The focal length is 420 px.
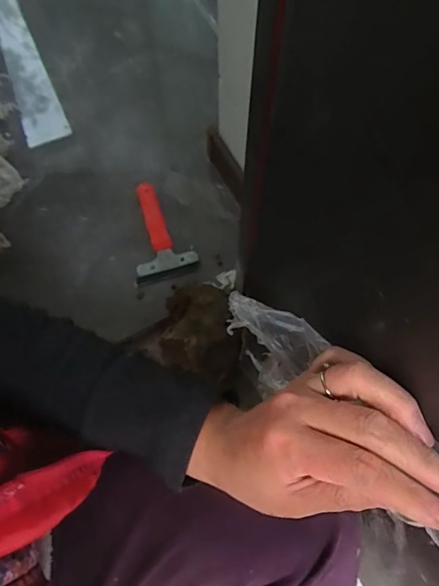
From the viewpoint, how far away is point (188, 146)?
1.052 m

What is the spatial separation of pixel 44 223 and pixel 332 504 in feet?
2.506

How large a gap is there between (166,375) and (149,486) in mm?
91

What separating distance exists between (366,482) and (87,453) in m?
0.224

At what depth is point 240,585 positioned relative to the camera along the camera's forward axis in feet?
1.138

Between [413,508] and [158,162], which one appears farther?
[158,162]

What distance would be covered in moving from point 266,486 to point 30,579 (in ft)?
0.519

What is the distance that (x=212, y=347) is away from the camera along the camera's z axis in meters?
0.607

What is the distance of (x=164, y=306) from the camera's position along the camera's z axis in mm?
715

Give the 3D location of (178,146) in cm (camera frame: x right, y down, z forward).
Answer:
(-9.7, -35.1, 104.8)

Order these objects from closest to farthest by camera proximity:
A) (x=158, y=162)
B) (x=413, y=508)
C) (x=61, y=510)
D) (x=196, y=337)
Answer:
(x=413, y=508), (x=61, y=510), (x=196, y=337), (x=158, y=162)

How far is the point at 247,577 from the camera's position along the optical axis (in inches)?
13.33

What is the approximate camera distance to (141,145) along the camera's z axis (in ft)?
3.397

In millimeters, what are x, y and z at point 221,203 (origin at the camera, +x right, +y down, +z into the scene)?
(5, -181, 877)

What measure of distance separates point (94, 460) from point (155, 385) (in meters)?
0.079

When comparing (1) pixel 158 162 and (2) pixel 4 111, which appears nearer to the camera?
(2) pixel 4 111

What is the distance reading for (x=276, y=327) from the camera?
0.339 meters

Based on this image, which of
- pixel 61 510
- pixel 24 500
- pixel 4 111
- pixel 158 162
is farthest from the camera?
pixel 158 162

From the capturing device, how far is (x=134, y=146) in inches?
40.63

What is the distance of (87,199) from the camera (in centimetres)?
83.1

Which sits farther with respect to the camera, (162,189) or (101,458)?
(162,189)

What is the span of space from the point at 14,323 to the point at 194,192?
59.3cm

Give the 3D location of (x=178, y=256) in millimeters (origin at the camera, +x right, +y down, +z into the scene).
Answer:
(-74, -65, 769)
